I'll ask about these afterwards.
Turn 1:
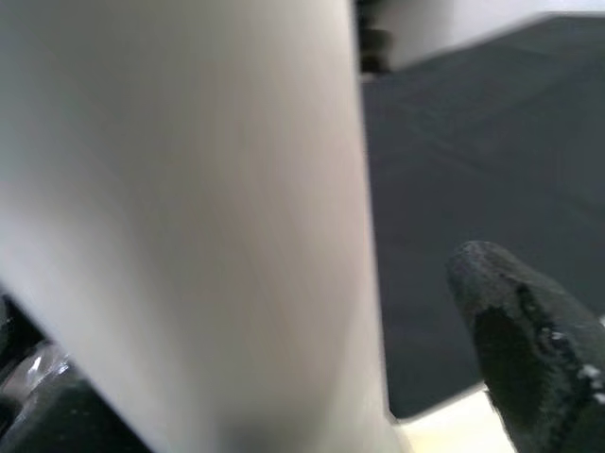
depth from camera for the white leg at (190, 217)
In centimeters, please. Estimated at 4.4 centimetres.
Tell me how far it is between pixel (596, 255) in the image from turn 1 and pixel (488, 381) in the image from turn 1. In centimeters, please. About 21.3 centimetres, straight-line.
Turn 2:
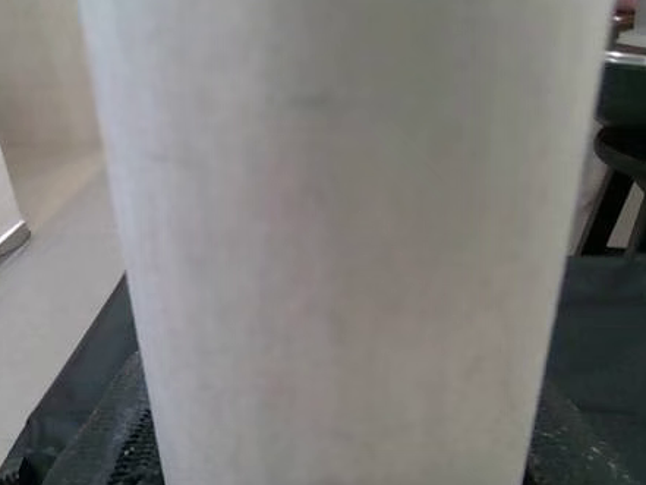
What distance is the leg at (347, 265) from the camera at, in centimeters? Somewhere near 5.1 centimetres.
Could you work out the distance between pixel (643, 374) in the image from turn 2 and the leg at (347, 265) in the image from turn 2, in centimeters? That's roughly 37.1 centimetres.
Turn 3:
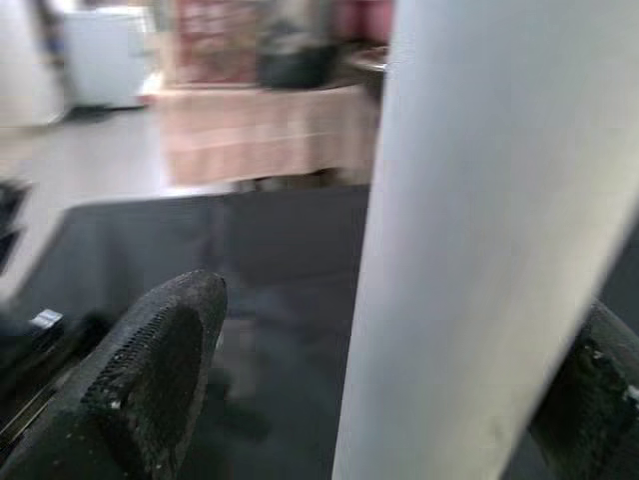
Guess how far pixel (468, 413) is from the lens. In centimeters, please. Depth: 6.2 centimetres.
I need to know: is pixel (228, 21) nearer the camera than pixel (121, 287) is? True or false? false
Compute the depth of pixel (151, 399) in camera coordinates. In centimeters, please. Roughly 6.3 centimetres from the viewpoint.
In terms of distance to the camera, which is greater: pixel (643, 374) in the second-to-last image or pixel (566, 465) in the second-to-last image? Pixel (643, 374) in the second-to-last image is more distant.
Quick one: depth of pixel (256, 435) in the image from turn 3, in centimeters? About 21.0 centimetres from the camera.
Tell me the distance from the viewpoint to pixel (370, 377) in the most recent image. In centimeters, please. Estimated at 6.4 centimetres.
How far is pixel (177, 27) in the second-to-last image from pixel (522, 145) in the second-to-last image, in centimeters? Around 3.0 centimetres, point to point.
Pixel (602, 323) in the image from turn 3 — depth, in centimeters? It's 6.7 centimetres away.
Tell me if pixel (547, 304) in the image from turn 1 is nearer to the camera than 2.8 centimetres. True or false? false
